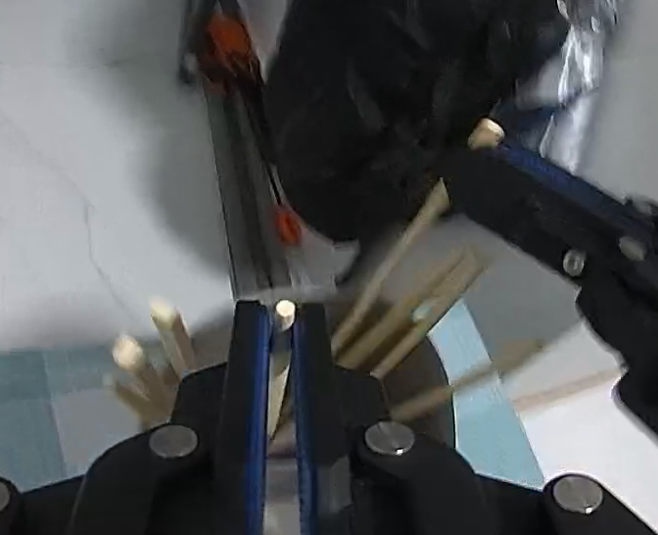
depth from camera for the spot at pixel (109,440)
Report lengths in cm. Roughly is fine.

About 30 cm.

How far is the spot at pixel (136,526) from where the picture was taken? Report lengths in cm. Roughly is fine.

About 7 cm.

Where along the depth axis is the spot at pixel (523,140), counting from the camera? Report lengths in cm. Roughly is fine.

About 43 cm.

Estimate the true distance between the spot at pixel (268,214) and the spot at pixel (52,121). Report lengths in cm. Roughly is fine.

About 40 cm.

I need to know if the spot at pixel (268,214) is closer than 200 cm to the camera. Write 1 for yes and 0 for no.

1

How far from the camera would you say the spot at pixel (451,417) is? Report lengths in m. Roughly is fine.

About 0.21 m.

